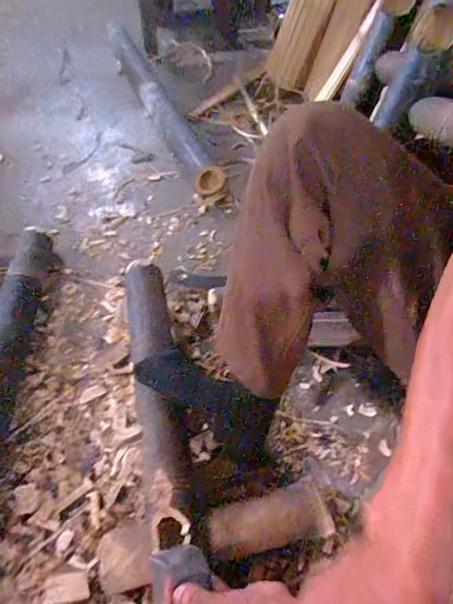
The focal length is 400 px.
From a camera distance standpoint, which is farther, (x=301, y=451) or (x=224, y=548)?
(x=301, y=451)

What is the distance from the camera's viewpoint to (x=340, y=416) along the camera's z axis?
63.4 centimetres

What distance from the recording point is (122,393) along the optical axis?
68.4cm

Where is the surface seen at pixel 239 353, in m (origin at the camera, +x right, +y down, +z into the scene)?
(0.023, 0.091, 0.704)

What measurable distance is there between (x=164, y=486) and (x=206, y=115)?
3.148ft

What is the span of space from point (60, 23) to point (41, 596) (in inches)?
67.37

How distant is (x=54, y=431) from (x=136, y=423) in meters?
0.142

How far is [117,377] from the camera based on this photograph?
705mm

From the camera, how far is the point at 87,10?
1.383 meters

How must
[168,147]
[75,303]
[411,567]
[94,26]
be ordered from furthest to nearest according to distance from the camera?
[94,26] → [168,147] → [75,303] → [411,567]

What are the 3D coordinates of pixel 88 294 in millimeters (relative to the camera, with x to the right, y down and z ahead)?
(-287, -16, 824)

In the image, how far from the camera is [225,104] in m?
1.121

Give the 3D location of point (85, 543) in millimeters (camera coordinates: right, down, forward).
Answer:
(-196, 334, 548)

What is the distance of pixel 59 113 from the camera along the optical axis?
1.207 m

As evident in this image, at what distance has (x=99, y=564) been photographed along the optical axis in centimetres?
53.3

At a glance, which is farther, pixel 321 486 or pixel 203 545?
pixel 321 486

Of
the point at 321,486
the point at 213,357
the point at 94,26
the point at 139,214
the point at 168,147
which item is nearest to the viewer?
the point at 321,486

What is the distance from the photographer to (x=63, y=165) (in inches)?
41.37

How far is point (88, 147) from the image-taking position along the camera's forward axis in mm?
1091

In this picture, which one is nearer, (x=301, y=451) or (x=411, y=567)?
(x=411, y=567)

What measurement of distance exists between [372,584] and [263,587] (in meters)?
0.220

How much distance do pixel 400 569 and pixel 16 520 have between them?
0.557 meters

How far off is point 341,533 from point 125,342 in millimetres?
465
